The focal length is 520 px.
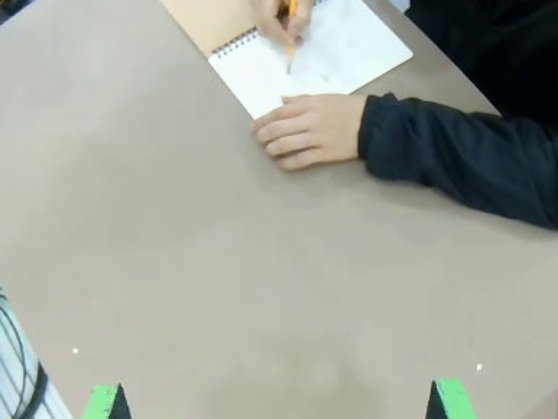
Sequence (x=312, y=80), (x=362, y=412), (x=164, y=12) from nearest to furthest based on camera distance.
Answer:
(x=362, y=412) < (x=312, y=80) < (x=164, y=12)

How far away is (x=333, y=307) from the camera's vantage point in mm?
522

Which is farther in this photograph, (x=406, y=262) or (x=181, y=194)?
(x=181, y=194)

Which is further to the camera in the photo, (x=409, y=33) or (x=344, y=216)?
(x=409, y=33)

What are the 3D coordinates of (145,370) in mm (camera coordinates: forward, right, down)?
(513, -140, 163)

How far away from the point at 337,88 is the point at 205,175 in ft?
0.597

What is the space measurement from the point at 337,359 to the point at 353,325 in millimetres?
37

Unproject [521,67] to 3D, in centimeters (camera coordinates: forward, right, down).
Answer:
(58.5, 29.2, -18.2)

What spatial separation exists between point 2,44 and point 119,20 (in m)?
0.187

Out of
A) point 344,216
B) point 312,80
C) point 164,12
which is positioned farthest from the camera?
point 164,12

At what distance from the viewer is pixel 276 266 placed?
540 millimetres

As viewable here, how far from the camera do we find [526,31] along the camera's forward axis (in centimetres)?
54.2

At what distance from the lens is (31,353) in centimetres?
66.5

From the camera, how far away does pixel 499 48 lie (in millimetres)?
592

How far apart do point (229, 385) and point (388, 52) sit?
1.397ft

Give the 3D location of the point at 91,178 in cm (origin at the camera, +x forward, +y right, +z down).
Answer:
(58.8, -21.8, -3.9)

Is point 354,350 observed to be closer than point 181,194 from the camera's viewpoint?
Yes

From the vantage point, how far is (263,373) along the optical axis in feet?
1.658

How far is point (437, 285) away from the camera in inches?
20.58

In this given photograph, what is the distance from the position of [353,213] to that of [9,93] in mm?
482

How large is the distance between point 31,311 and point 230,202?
0.844 ft

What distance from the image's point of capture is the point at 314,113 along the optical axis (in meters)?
0.543

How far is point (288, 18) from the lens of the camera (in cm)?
59.3
